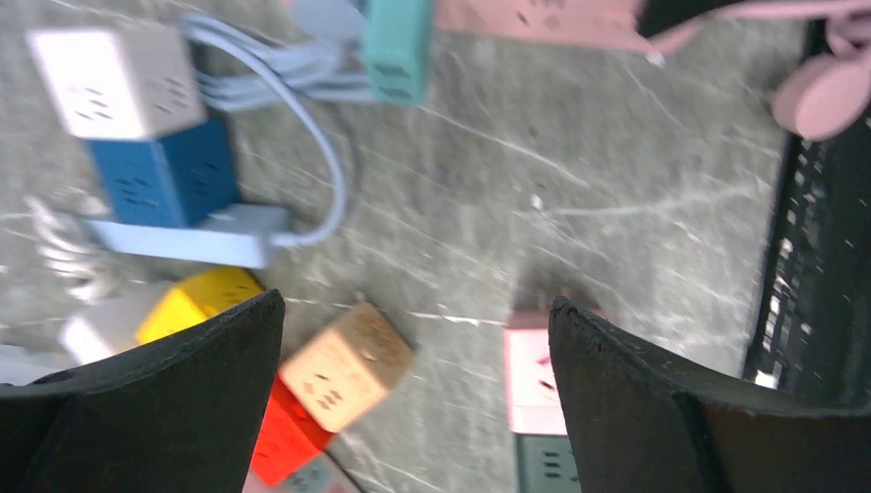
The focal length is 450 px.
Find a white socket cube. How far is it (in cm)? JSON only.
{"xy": [116, 72], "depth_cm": 23.6}
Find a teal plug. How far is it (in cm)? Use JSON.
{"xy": [409, 62], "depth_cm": 18.1}
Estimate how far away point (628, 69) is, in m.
0.259
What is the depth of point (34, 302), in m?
0.403
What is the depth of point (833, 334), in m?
0.258
